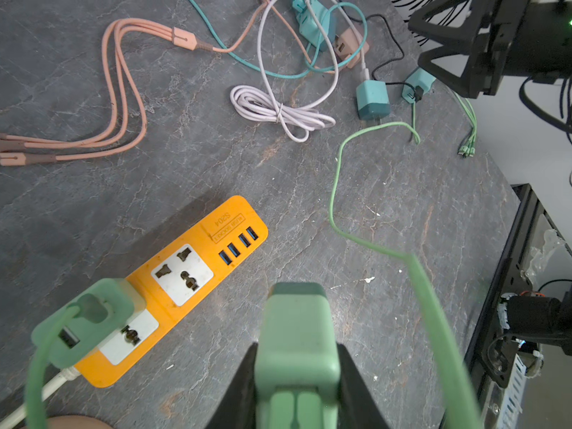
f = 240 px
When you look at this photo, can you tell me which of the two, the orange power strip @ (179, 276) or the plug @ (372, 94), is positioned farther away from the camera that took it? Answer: plug
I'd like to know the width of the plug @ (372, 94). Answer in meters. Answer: 0.045
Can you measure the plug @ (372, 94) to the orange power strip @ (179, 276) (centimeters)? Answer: 31.9
